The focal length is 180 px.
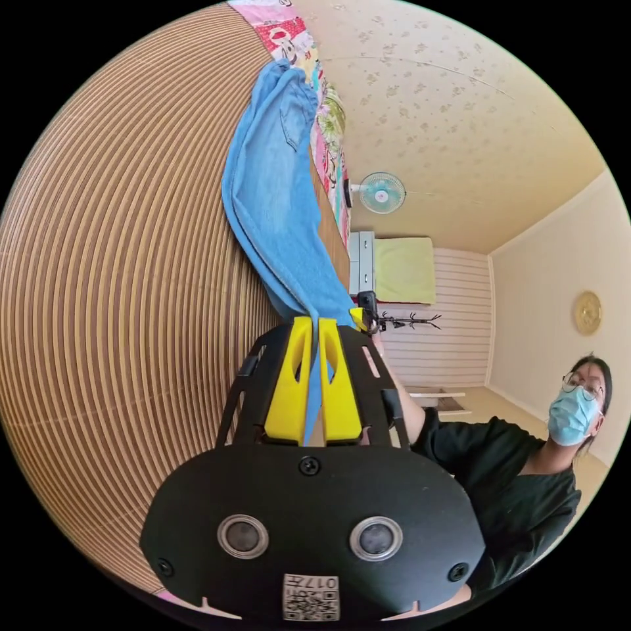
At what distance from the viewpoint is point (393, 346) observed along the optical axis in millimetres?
2606

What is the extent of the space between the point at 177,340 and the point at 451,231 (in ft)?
8.676

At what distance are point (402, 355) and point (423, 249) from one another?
156.8cm

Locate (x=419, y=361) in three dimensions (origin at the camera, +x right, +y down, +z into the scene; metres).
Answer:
(1.514, 0.591, 2.539)

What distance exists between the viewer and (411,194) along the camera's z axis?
141.0 cm

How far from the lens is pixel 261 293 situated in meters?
0.260

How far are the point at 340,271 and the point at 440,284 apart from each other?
2209 mm

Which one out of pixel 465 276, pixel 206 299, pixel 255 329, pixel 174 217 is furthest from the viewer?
pixel 465 276

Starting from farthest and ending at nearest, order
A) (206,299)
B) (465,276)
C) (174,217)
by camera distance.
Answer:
1. (465,276)
2. (206,299)
3. (174,217)

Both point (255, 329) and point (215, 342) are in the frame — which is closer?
point (215, 342)

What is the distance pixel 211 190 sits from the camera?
14.2 cm

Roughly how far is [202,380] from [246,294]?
0.393ft

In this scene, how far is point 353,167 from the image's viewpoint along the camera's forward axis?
1.162 m

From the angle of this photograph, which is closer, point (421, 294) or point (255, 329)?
point (255, 329)

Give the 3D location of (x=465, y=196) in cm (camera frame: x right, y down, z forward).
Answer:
(142.3, -122.7, 120.3)

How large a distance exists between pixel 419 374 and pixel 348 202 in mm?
2534

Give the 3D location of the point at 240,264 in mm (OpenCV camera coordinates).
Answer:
(-98, -71, 210)

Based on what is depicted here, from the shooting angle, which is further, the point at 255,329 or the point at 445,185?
the point at 445,185

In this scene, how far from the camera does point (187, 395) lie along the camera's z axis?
0.139 metres

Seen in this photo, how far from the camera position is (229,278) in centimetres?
19.3

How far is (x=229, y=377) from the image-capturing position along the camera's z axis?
19.8 centimetres

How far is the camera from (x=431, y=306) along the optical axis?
2.448 meters

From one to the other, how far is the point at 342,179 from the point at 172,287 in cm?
134.3
